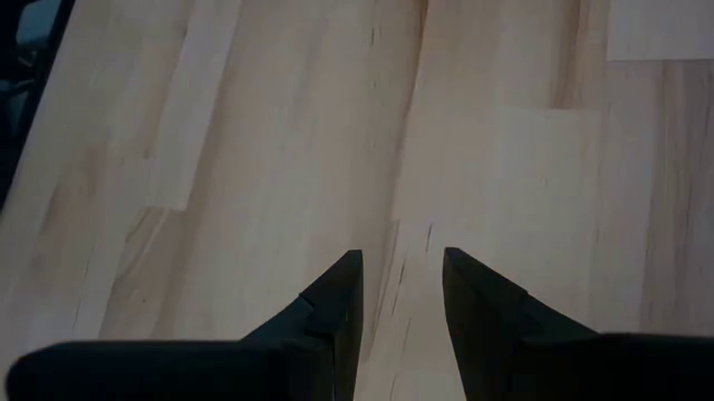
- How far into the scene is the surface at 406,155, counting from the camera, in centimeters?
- ~19.6 cm
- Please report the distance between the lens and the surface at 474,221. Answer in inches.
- ~7.0 in
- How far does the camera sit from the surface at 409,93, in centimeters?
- ~20.3 cm
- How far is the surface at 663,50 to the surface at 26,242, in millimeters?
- ~429 mm
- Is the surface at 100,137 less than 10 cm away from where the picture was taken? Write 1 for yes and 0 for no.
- 0
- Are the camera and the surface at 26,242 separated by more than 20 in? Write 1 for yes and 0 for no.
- 0
